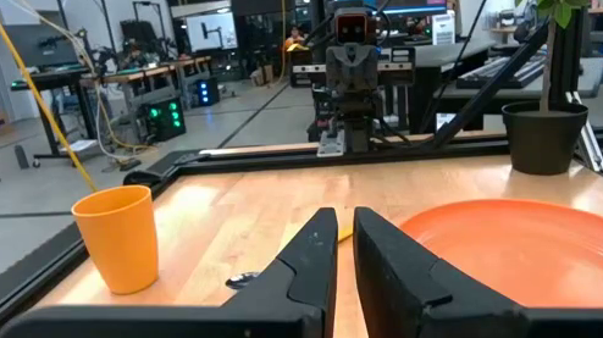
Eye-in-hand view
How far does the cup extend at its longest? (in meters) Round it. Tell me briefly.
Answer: Estimated 0.12 m.
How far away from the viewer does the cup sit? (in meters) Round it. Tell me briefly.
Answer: About 0.41 m.
